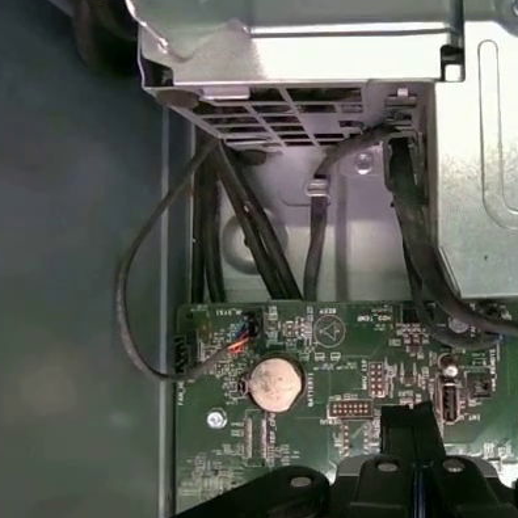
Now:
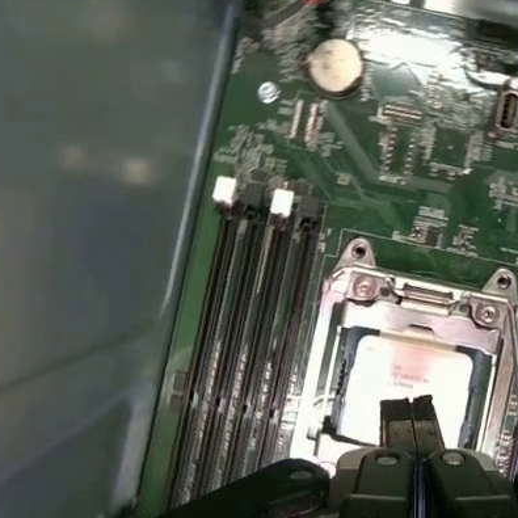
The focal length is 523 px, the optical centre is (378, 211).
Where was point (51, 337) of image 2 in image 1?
out of view
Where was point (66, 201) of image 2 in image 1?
out of view
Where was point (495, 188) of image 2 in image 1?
hidden
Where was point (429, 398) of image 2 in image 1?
out of view
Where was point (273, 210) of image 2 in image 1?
out of view
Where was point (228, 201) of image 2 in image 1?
out of view
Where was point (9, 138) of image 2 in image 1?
out of view
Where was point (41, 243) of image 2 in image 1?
out of view
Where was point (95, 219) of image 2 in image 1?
out of view
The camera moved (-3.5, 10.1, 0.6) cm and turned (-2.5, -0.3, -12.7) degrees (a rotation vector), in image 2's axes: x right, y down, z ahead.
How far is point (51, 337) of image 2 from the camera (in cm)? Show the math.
Match in image 1: out of view, so can't triangulate
Estimated depth ≈ 12.2 cm
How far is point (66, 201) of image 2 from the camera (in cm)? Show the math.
Match in image 1: out of view, so can't triangulate
Estimated depth ≈ 11.7 cm
